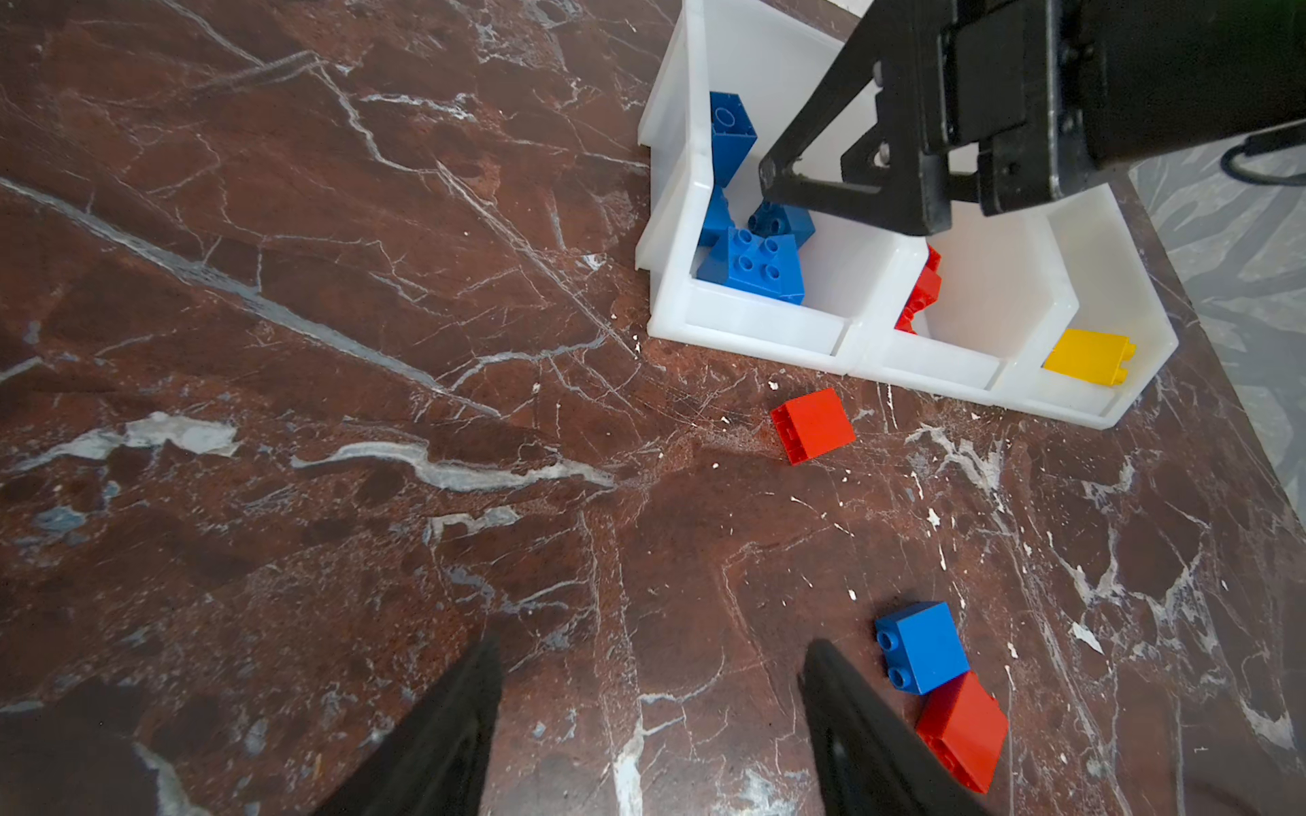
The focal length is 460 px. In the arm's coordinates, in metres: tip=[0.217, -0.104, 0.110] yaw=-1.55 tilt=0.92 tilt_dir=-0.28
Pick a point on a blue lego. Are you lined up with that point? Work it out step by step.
Blue lego: at (918, 638)
Going straight down, the gripper lands at: (550, 642)
Error right in the picture: about 0.181 m
Error up in the picture: about -0.002 m
Picture right, in the arm's axes = (cos(yaw), sin(yaw)) = (cos(-1.55), sin(-1.55)) = (0.021, -1.000)
Picture up, in the arm's axes = (-sin(yaw), cos(yaw)) = (1.000, 0.021)
Move = error right * picture right + error up * picture up = 0.181 * (0.021, -1.000) + (-0.002) * (1.000, 0.021) = (0.002, -0.181) m
Goal = tip + move = (0.217, -0.104) + (0.002, -0.181) = (0.219, -0.285) m
Distance to move = sqrt(0.002^2 + (-0.181)^2) = 0.181 m
Lined up (within 0.02 m)? 0.181 >= 0.02, so no
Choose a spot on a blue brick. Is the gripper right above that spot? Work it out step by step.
Blue brick: at (732, 128)
Going straight down, the gripper lands at: (550, 642)
Error right in the picture: about 0.080 m
Error up in the picture: about 0.261 m
Picture right, in the arm's axes = (cos(yaw), sin(yaw)) = (cos(-1.55), sin(-1.55)) = (0.021, -1.000)
Picture up, in the arm's axes = (-sin(yaw), cos(yaw)) = (1.000, 0.021)
Move = error right * picture right + error up * picture up = 0.080 * (0.021, -1.000) + 0.261 * (1.000, 0.021) = (0.263, -0.075) m
Goal = tip + move = (0.217, -0.104) + (0.263, -0.075) = (0.480, -0.179) m
Distance to move = sqrt(0.263^2 + (-0.075)^2) = 0.273 m
Lined up (within 0.02 m)? 0.273 >= 0.02, so no
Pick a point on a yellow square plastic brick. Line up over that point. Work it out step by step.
Yellow square plastic brick: at (1085, 355)
Going straight down, the gripper lands at: (550, 642)
Error right in the picture: about 0.344 m
Error up in the picture: about 0.161 m
Picture right, in the arm's axes = (cos(yaw), sin(yaw)) = (cos(-1.55), sin(-1.55)) = (0.021, -1.000)
Picture up, in the arm's axes = (-sin(yaw), cos(yaw)) = (1.000, 0.021)
Move = error right * picture right + error up * picture up = 0.344 * (0.021, -1.000) + 0.161 * (1.000, 0.021) = (0.168, -0.341) m
Goal = tip + move = (0.217, -0.104) + (0.168, -0.341) = (0.385, -0.445) m
Distance to move = sqrt(0.168^2 + (-0.341)^2) = 0.380 m
Lined up before the move (within 0.02 m)? 0.380 >= 0.02, so no
